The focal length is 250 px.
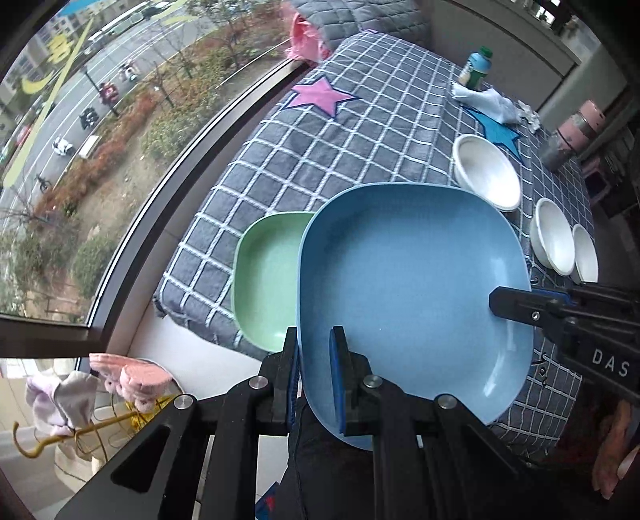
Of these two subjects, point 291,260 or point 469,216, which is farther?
point 291,260

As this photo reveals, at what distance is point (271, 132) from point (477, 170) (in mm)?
315

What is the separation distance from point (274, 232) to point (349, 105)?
0.813 feet

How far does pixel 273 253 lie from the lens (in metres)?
0.255

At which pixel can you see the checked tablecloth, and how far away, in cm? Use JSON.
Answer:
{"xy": [360, 132], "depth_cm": 30.9}

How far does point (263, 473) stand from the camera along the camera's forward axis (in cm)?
66.2

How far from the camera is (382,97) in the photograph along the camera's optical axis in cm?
33.1

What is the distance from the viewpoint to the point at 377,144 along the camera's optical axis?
0.306m

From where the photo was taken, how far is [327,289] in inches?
5.01

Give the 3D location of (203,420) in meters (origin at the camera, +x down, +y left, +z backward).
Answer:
(0.046, 0.035, -0.062)

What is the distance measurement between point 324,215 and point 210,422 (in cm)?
10.7

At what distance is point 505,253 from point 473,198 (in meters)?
0.040

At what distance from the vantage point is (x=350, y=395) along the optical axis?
2.84 inches

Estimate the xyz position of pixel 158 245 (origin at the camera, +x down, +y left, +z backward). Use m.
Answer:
(-0.097, 0.540, -0.725)

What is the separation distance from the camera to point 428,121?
1.051 feet

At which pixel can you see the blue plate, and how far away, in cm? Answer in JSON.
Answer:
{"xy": [412, 288], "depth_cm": 13.1}

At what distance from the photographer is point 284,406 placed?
0.225 feet

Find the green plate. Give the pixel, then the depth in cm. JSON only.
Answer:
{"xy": [268, 275], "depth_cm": 25.0}

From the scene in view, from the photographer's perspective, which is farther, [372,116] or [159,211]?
[159,211]

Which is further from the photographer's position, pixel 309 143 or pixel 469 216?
pixel 309 143
